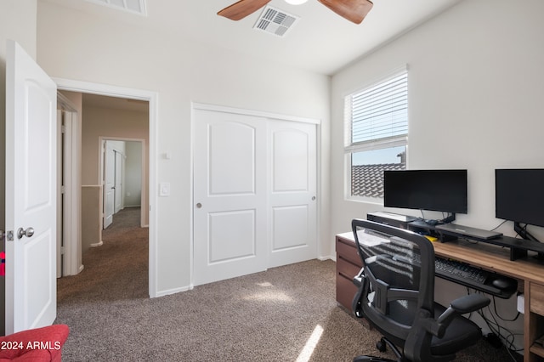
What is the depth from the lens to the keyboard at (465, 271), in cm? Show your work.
Edges: (435, 263), (489, 276)
True size parallel to the image plane ≈ 35.2 cm
Apparent size = √((489 − 435)² + (276 − 263)²) = 56 px
Focal length ≈ 240 px
Depth = focal length × true size ÷ apparent size = 240 × 35.2 ÷ 56 = 150.9 cm
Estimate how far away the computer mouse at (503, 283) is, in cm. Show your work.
Edges: (492, 280), (511, 285)
True size parallel to the image plane ≈ 10.8 cm
Apparent size = √((511 − 492)² + (285 − 280)²) = 20 px
Depth = focal length × true size ÷ apparent size = 240 × 10.8 ÷ 20 = 129.6 cm
